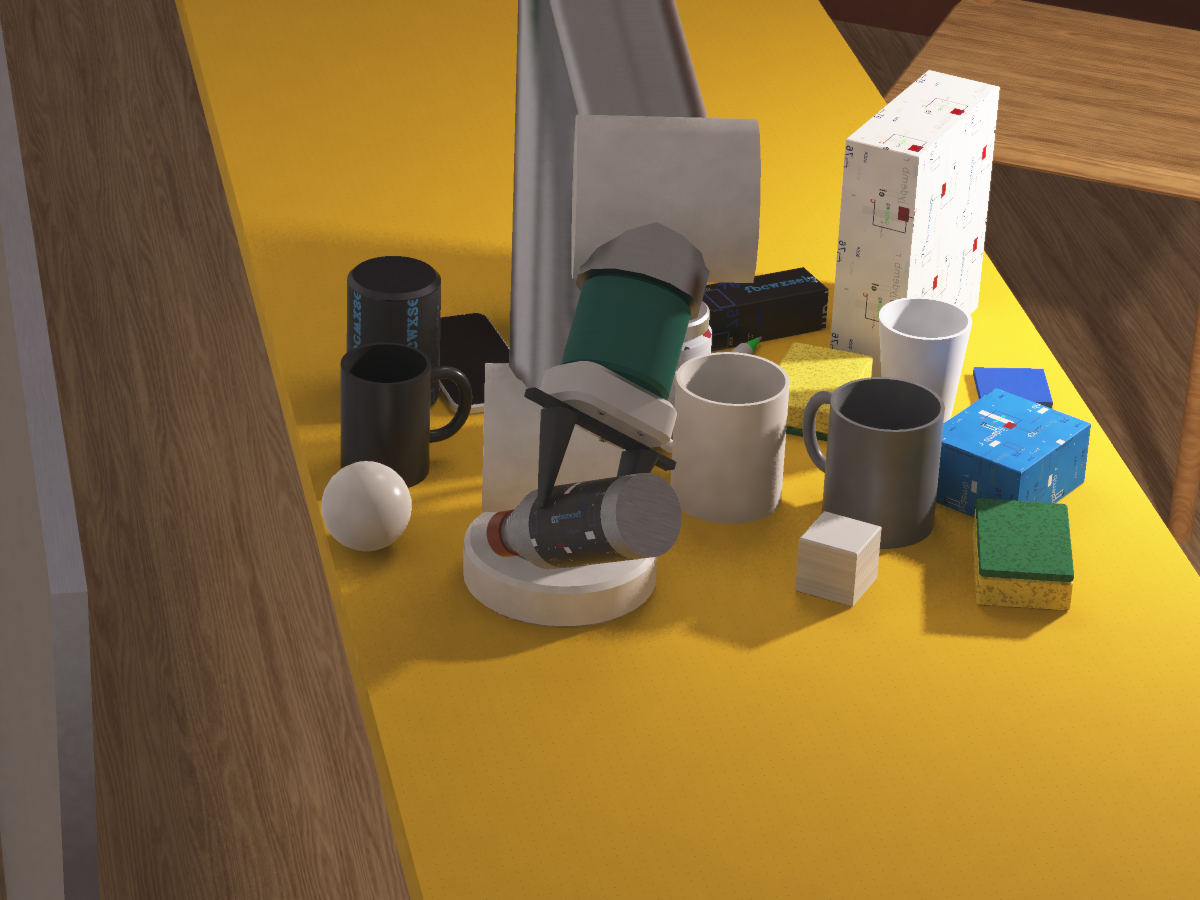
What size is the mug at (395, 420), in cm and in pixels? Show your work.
Real span: about 9.4 cm
Endpoints: (384, 464), (415, 348)
Apparent span = sqrt((415 - 384)^2 + (464 - 348)^2) = 120 px
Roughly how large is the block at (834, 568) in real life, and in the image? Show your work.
Real span: about 6.2 cm
Endpoints: (826, 599), (849, 518)
Apparent span = sqrt((849 - 826)^2 + (599 - 518)^2) = 84 px
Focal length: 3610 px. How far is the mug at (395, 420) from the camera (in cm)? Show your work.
Distance = focal length * real span / apparent span = 3610 * 9.4 / 120 = 282.8 cm
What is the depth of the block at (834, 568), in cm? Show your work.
Distance = focal length * real span / apparent span = 3610 * 6.2 / 84 = 266.5 cm
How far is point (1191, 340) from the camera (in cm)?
461.3
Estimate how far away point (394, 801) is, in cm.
240.7
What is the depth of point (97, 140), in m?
5.020
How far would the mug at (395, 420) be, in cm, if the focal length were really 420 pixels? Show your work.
Distance = focal length * real span / apparent span = 420 * 9.4 / 120 = 32.9 cm
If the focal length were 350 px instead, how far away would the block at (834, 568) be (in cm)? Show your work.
Distance = focal length * real span / apparent span = 350 * 6.2 / 84 = 25.8 cm
